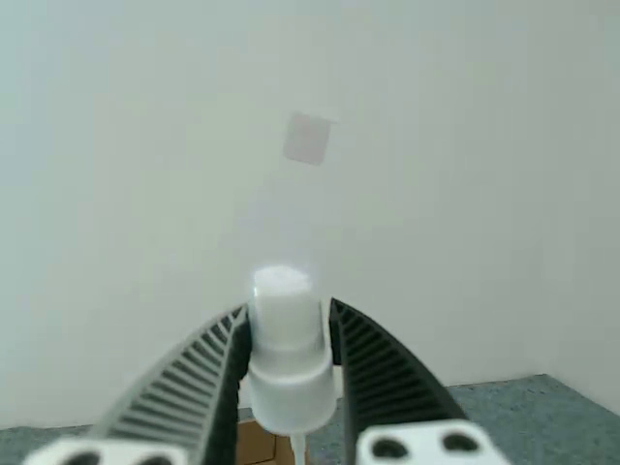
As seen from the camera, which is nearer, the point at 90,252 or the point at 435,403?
the point at 435,403

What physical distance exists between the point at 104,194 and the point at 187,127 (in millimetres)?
118

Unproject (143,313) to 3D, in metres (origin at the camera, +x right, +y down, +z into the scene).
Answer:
(-0.200, 0.093, 0.530)

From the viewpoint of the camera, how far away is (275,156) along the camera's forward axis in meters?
0.518

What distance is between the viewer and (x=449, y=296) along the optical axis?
619 millimetres

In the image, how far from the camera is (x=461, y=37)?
20.36 inches

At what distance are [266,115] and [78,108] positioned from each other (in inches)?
7.67

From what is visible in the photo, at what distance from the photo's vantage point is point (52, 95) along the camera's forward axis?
0.440m

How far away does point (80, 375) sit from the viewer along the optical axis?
1.737ft

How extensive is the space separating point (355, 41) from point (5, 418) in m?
0.592

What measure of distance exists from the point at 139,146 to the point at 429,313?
0.432 m

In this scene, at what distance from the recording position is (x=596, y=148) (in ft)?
1.971

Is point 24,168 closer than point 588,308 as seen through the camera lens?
Yes

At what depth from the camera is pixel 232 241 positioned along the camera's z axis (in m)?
0.529

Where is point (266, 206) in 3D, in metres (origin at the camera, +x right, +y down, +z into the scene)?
(-0.051, -0.036, 0.528)

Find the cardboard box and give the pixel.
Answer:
(250, 446)

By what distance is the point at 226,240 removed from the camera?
52.7cm

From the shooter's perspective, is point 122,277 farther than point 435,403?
Yes
